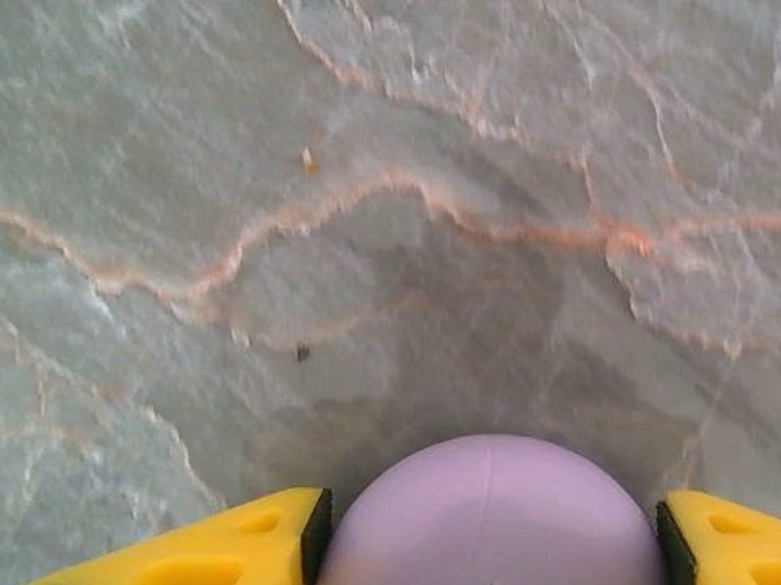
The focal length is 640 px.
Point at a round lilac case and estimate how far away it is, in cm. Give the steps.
Pixel: (494, 556)
Edges: (326, 556), (661, 556)
Size in pixels = 661 - 326 = 335 px
Real size ~ 4.2 cm
Depth = focal length * real size / size in pixels = 640 * 4.2 / 335 = 8.0 cm
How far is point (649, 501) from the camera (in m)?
0.100
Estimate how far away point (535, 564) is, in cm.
7.6
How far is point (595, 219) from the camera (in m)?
0.099
